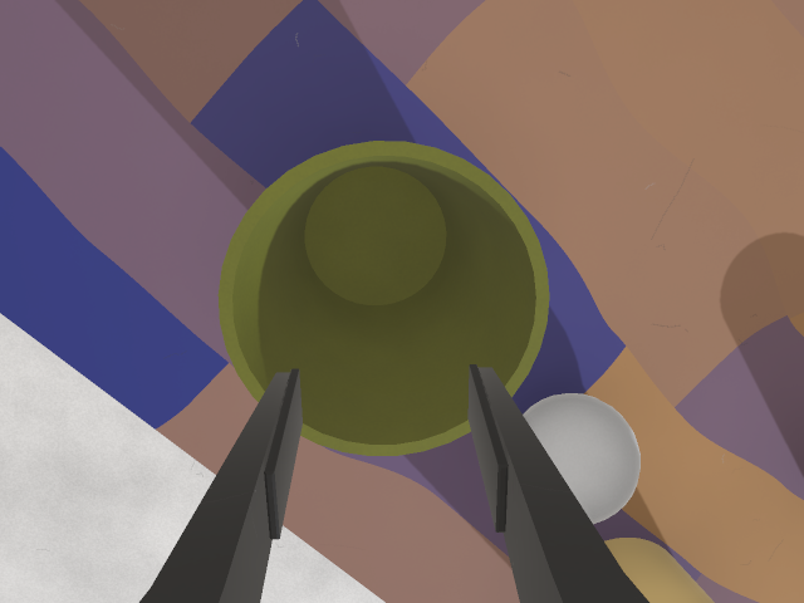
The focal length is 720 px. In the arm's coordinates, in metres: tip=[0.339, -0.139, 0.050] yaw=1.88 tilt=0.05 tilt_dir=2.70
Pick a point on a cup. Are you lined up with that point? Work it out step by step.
Cup: at (383, 293)
Spot straight below the gripper: (371, 260)
Error right in the image ≈ 0.004 m
Error up in the image ≈ -0.011 m
Image right, in the arm's axes = (cos(yaw), sin(yaw)) = (cos(1.88), sin(1.88)) = (-0.304, 0.953)
Image up, in the arm's axes = (-sin(yaw), cos(yaw)) = (-0.953, -0.304)
Move = error right × image right + error up × image up = 0.004 × (-0.304, 0.953) + (-0.011) × (-0.953, -0.304) = (0.009, 0.007) m
New position = tip + move = (0.339, -0.139) + (0.009, 0.007) = (0.348, -0.132) m
Distance to move = √(0.009² + 0.007²) = 0.011 m
Lined up (within 0.02 m)? 0.011 < 0.02, so yes
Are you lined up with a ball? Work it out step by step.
Ball: at (589, 450)
Spot straight below the gripper: (371, 260)
Error right in the image ≈ 0.063 m
Error up in the image ≈ -0.052 m
Image right, in the arm's axes = (cos(yaw), sin(yaw)) = (cos(1.88), sin(1.88)) = (-0.304, 0.953)
Image up, in the arm's axes = (-sin(yaw), cos(yaw)) = (-0.953, -0.304)
Move = error right × image right + error up × image up = 0.063 × (-0.304, 0.953) + (-0.052) × (-0.953, -0.304) = (0.030, 0.076) m
New position = tip + move = (0.339, -0.139) + (0.030, 0.076) = (0.369, -0.063) m
Distance to move = √(0.030² + 0.076²) = 0.082 m
Lined up (within 0.02 m)? 0.082 ≥ 0.02, so no
